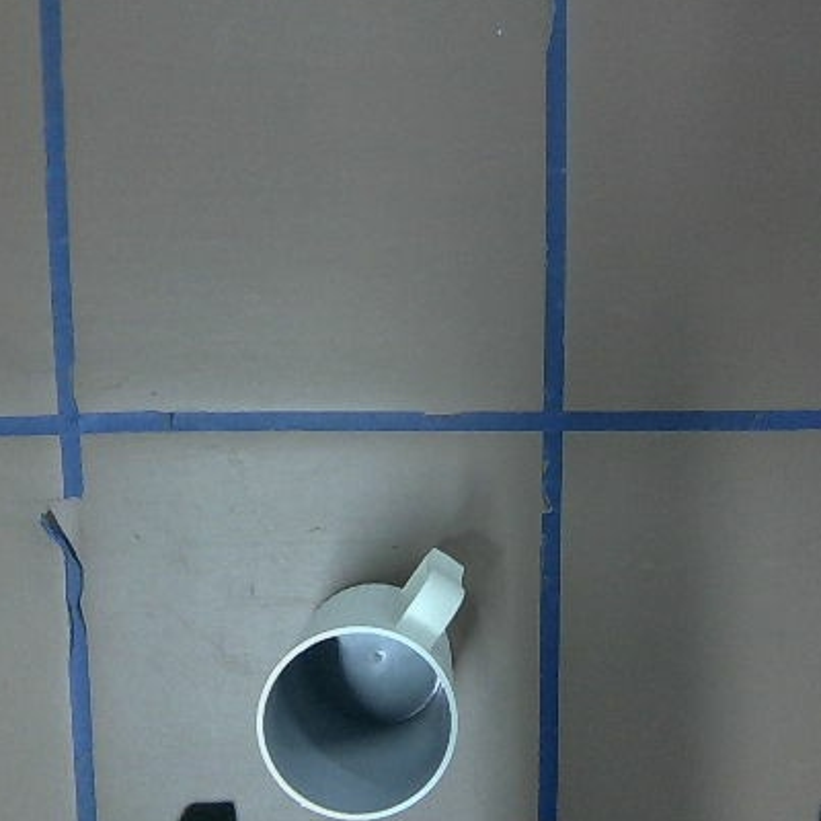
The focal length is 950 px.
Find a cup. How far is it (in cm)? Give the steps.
Position in the image: (356, 721)
Edge pixels: (352, 820), (363, 586)
Size in pixels = sqrt((363 - 352)^2 + (820 - 586)^2) = 234 px
Physical size ≈ 10.9 cm
Depth = focal length * physical size / size in pixels = 950 * 10.9 / 234 = 44.3 cm
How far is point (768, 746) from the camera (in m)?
0.48
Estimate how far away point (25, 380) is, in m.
0.46
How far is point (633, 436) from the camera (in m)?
0.46
